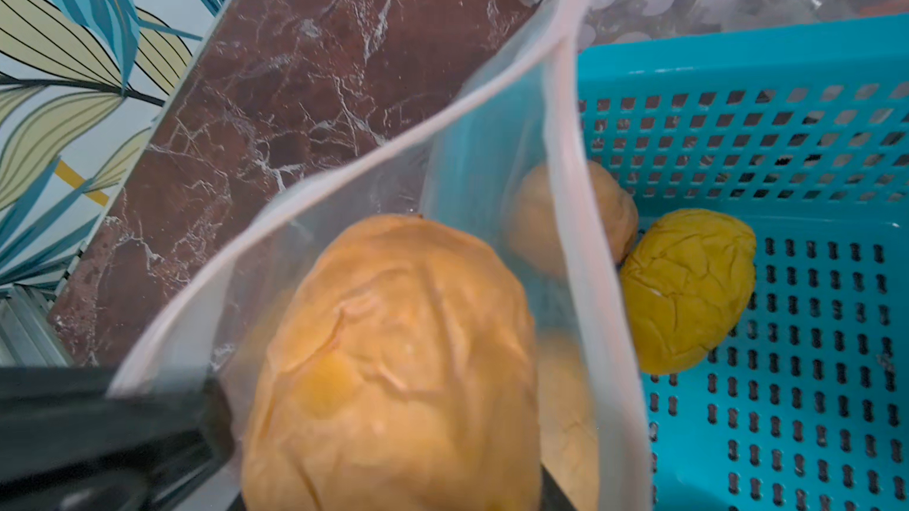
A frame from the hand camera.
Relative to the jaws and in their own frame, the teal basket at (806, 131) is 7.3 inches right, 1.9 inches up and 4.8 inches forward.
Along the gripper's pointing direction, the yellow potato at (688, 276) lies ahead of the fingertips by 4.2 inches.
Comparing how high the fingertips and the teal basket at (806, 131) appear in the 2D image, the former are lower.
